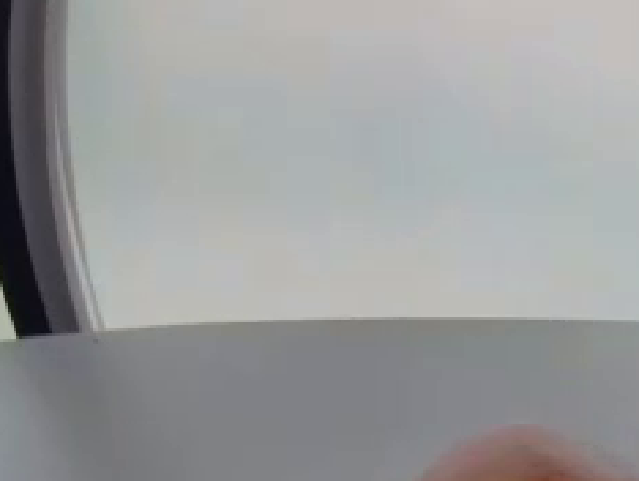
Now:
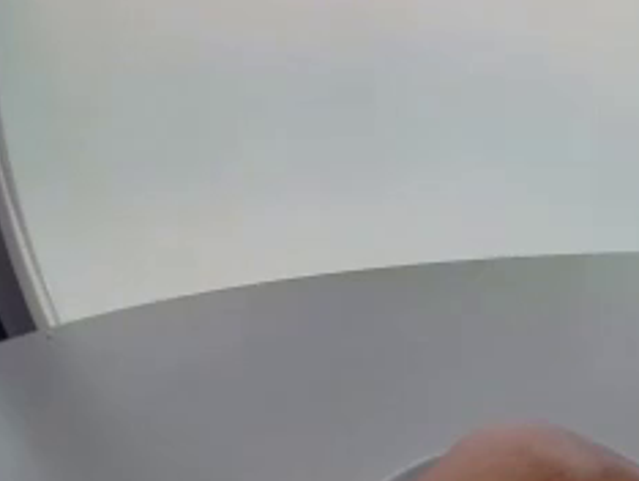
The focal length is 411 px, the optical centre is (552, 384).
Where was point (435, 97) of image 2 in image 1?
[480, 151]
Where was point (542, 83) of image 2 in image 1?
[582, 145]
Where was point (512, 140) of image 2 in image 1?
[549, 198]
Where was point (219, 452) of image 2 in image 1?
[245, 479]
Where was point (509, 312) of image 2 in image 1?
[530, 373]
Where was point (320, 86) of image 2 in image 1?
[374, 130]
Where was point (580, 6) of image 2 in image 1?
[624, 74]
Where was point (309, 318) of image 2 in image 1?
[342, 358]
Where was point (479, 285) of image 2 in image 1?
[504, 343]
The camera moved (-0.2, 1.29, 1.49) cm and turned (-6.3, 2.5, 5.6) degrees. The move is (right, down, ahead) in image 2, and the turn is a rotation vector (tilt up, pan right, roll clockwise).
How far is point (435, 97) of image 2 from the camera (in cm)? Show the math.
Same point in image 1: (480, 151)
Lens distortion: too large to triangulate
Depth by eye ≈ 55.2 cm
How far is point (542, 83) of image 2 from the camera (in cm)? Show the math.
Same point in image 1: (582, 145)
Lens distortion: too large to triangulate
Depth by eye ≈ 61.8 cm
